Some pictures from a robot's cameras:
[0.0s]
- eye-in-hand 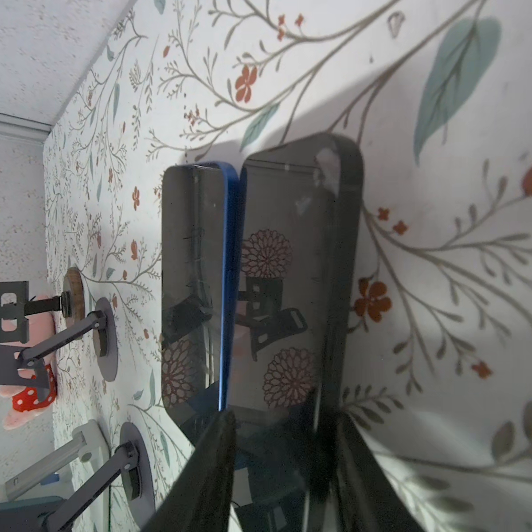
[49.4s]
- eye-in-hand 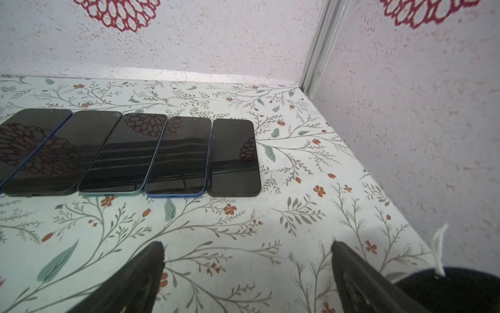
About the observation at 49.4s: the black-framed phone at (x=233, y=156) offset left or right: Left 1.9 centimetres
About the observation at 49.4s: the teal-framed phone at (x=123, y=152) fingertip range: 23.1 centimetres
